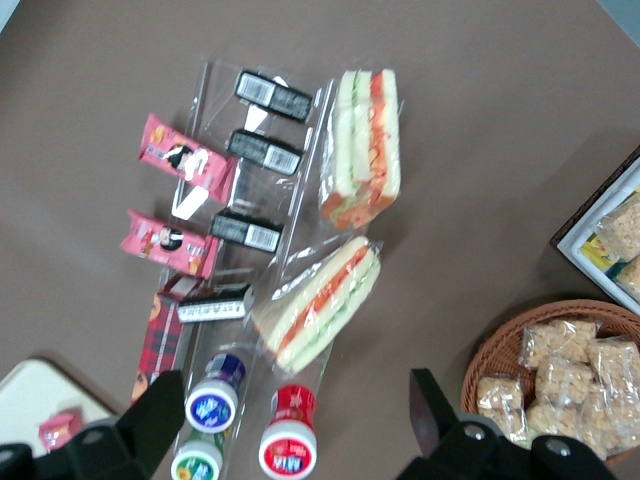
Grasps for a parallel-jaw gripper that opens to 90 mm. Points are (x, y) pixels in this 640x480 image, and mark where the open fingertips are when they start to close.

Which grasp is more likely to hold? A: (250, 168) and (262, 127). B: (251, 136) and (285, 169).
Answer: A

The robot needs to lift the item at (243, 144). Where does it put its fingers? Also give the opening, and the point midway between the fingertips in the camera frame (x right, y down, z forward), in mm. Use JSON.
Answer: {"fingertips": [[261, 175], [276, 130]], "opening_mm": 50, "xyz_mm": [-60, -94, 413]}

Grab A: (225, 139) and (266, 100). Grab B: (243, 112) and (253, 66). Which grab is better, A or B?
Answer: B

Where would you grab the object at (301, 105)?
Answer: [[268, 123], [286, 76]]

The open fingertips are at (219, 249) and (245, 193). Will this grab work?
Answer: Yes

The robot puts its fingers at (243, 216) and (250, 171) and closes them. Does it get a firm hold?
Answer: No

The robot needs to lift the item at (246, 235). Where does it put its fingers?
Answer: [[240, 250], [249, 202]]

